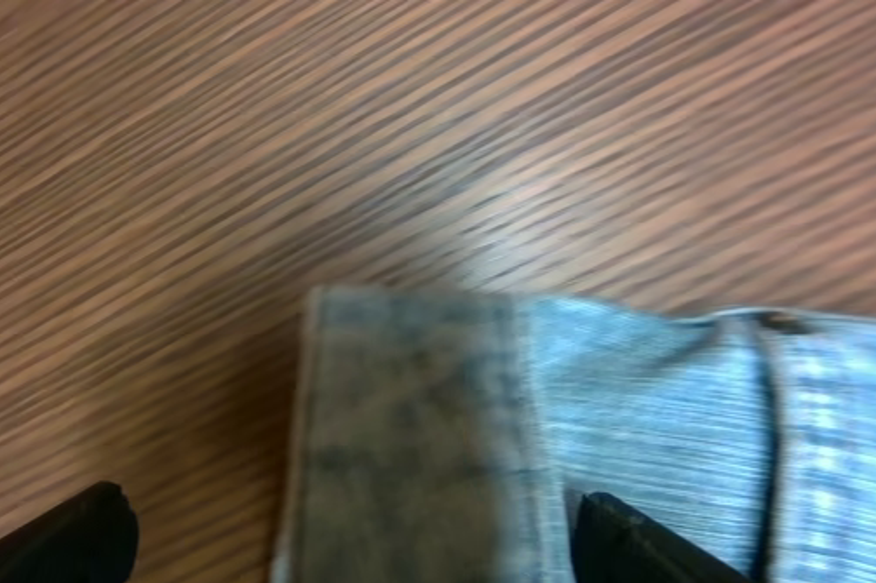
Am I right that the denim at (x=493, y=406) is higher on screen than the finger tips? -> yes
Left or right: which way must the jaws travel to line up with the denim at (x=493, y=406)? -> right
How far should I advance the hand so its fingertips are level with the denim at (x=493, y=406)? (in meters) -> 0.032
